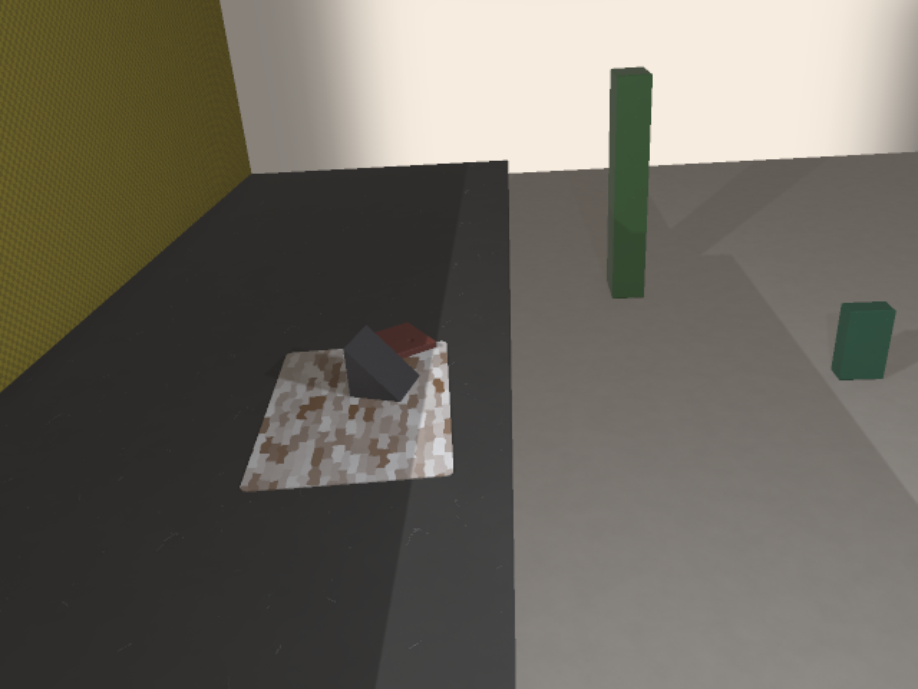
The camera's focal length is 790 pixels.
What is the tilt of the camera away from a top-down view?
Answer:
Roughly 64°
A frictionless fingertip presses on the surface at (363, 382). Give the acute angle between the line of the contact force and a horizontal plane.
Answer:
Roughly 0°
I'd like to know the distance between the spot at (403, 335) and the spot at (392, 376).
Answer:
Roughly 16 cm
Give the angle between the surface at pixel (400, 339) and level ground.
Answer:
Roughly 1°
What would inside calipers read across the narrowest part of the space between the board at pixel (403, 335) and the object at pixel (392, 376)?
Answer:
Roughly 3 cm
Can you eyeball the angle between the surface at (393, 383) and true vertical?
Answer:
Roughly 45°
